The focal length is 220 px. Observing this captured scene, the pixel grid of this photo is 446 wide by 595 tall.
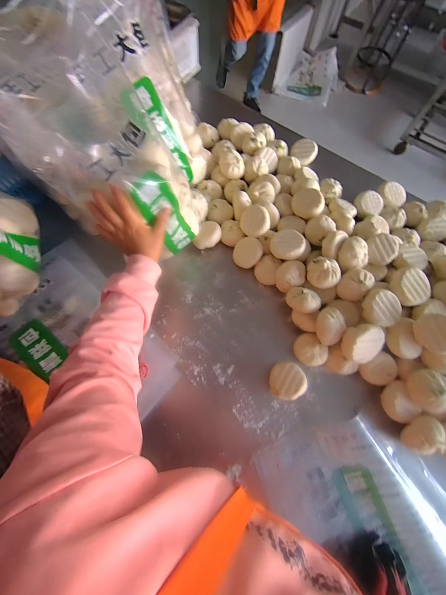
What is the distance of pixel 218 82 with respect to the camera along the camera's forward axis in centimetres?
186.1

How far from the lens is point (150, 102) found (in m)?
0.447

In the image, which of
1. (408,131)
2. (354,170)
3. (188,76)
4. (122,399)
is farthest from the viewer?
(408,131)

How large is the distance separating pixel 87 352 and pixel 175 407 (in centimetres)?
26.4

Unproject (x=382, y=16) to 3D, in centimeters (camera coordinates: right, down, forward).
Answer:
(120.3, -211.8, 163.5)

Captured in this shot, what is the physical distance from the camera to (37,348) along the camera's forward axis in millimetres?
487

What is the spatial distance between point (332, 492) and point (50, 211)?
1029 millimetres

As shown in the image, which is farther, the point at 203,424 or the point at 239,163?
the point at 239,163

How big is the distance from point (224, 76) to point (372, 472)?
2628 millimetres

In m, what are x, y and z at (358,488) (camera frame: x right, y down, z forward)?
(0.268, 0.378, 0.430)

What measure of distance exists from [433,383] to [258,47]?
2.217 m

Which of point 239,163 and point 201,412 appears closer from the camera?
point 201,412

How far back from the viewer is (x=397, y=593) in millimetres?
360

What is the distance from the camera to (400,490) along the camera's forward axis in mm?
415

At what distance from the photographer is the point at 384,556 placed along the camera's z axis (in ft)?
1.260

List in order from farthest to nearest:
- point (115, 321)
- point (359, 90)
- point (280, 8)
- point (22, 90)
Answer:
point (359, 90) → point (280, 8) → point (22, 90) → point (115, 321)

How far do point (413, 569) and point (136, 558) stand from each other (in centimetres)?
59.7

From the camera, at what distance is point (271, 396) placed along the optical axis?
48.2cm

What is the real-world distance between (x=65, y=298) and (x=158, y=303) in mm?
234

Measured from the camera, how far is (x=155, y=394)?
1.525 feet

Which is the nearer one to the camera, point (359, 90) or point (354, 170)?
point (354, 170)

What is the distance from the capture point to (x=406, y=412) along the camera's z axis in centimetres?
44.2

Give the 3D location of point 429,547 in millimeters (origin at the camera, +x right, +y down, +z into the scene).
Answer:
(382, 464, 401)
